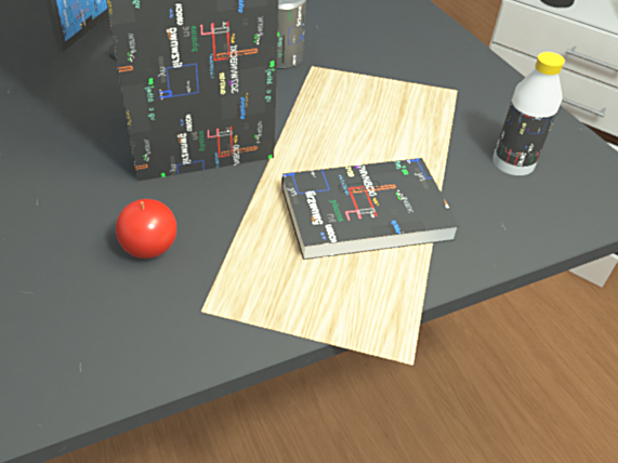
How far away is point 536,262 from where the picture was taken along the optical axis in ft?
2.620

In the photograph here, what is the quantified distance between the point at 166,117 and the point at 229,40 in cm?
12.4

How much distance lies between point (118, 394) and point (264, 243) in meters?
0.248

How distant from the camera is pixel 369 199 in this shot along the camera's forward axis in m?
0.821

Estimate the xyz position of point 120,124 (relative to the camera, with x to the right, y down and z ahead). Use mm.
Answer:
(-271, -154, 936)

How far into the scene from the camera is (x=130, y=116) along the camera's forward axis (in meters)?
0.780

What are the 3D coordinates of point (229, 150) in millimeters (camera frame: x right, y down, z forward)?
(-104, -106, 868)

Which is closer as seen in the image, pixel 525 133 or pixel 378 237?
pixel 378 237

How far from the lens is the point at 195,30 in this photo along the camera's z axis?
729 mm

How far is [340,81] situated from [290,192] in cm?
29.4

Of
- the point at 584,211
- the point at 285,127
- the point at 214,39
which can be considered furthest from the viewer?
the point at 285,127

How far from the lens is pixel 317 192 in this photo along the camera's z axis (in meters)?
0.825

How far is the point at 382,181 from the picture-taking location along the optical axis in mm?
845

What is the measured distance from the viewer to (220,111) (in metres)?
0.818

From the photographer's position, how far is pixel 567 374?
179.4 cm

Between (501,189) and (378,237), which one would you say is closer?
(378,237)

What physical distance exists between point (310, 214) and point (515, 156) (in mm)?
292

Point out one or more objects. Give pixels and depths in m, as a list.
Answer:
- book (366, 208): 0.810 m
- bottle (529, 117): 0.840 m
